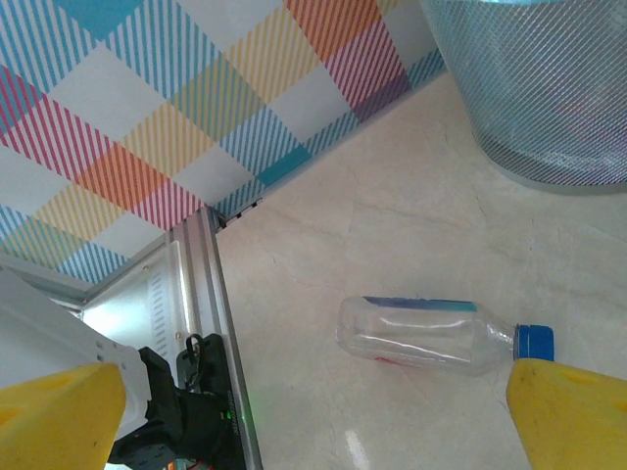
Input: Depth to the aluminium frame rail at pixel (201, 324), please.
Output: approximately 0.499 m
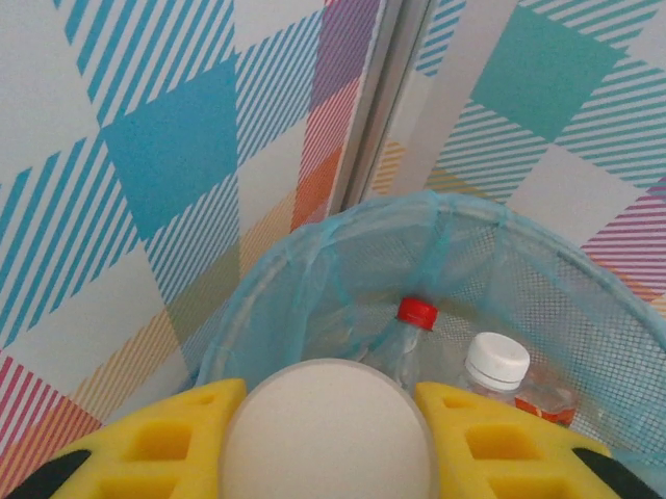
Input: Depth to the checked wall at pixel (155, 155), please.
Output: approximately 0.215 m
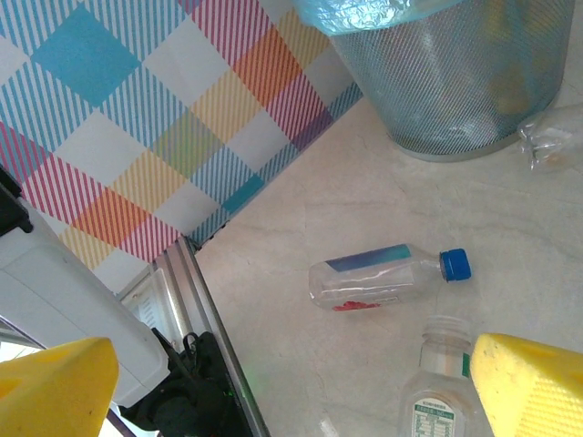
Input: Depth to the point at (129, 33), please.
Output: approximately 0.446 m
